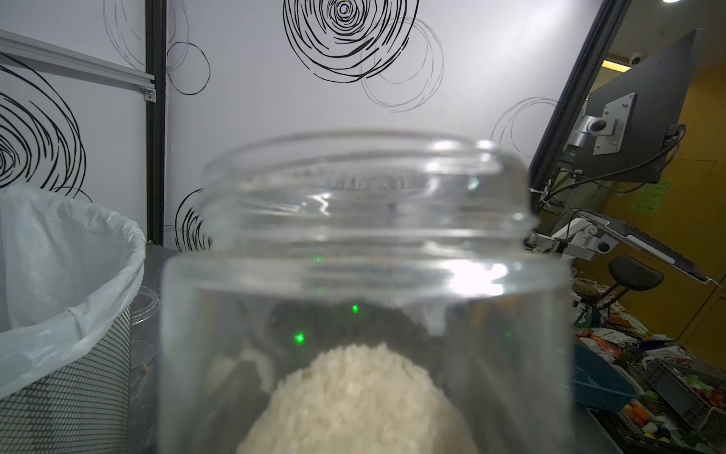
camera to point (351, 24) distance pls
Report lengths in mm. 599
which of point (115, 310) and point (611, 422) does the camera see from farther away point (611, 422)
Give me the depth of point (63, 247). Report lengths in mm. 264
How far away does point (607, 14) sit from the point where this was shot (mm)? 537
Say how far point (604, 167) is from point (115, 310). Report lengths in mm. 845
